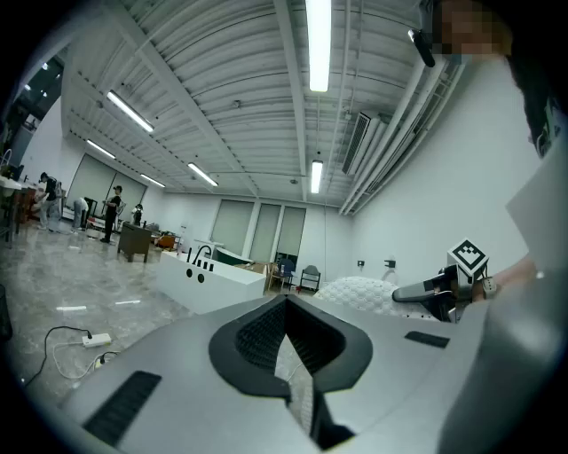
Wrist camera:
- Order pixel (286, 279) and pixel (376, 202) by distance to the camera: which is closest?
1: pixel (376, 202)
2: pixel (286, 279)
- 1: pixel (376, 202)
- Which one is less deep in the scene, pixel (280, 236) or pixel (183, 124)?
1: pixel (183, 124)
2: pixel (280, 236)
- 1: pixel (183, 124)
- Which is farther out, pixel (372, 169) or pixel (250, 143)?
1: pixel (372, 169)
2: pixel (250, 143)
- 2: pixel (250, 143)
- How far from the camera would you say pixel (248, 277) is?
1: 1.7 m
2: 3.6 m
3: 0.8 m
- 1: 1.7 m
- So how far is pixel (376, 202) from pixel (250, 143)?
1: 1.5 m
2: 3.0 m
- 2: 3.0 m
